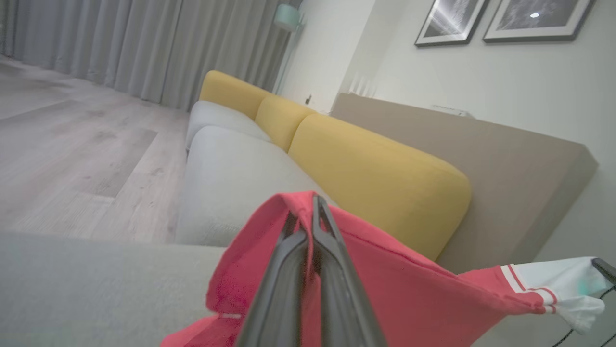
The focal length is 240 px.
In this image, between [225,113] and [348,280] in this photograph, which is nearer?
[348,280]

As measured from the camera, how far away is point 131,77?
280.2 centimetres

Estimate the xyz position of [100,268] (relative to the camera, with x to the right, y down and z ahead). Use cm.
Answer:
(-26.7, 10.9, 29.2)

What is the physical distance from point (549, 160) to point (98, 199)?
1664 millimetres

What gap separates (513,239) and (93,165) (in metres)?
1.831

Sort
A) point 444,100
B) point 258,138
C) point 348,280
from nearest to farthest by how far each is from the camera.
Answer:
1. point 348,280
2. point 444,100
3. point 258,138

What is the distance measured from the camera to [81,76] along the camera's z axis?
2.613 metres

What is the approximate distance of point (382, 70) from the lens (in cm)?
189.3

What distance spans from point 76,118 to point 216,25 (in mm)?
2144

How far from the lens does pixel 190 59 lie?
117.89 inches

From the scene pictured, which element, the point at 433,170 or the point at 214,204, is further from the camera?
the point at 433,170

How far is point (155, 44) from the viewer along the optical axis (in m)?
2.739

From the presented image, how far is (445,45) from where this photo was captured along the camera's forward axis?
143.6 cm

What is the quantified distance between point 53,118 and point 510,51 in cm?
268.6

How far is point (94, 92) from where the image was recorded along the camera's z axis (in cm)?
233.3

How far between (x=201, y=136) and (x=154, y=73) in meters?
2.418

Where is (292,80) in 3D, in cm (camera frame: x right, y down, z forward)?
(-19.4, -126.1, 286.9)

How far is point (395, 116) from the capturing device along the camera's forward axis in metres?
1.332

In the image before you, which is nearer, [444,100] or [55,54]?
[444,100]

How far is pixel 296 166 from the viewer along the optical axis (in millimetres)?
1295

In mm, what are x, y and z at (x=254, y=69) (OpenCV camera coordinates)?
(-771, -1641, 3345)

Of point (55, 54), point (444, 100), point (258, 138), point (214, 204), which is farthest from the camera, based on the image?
point (55, 54)

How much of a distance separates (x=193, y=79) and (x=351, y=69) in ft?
7.541
